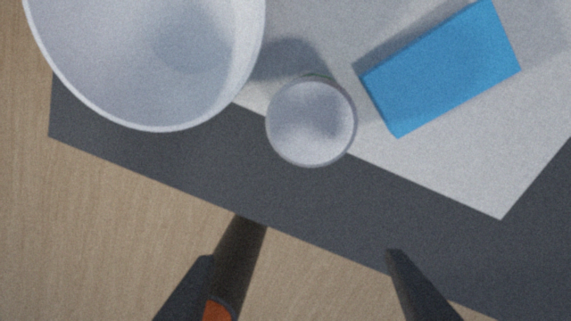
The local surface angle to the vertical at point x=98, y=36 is 30 degrees.
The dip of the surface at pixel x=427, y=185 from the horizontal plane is 2 degrees.
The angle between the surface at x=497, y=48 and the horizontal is 0 degrees.
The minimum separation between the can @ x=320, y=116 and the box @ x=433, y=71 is 0.8 in.
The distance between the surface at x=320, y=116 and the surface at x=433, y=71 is 5.2 in.
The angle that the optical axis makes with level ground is 70 degrees.
